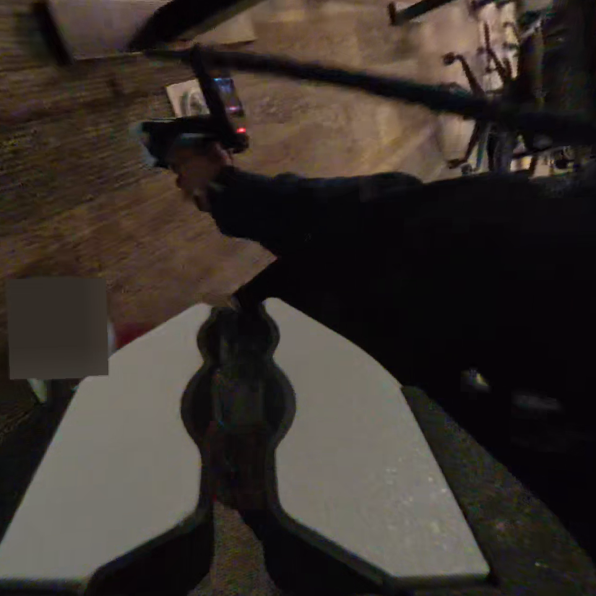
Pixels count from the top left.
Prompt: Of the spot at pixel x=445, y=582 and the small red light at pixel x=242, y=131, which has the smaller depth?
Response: The spot at pixel x=445, y=582

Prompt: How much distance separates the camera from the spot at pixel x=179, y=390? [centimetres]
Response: 9.1 centimetres

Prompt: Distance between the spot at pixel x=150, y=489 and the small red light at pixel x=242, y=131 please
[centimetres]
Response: 62.6 centimetres

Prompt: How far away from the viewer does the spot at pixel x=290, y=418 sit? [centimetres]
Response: 8.7 centimetres

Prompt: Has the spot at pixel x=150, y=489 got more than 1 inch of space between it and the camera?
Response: Yes

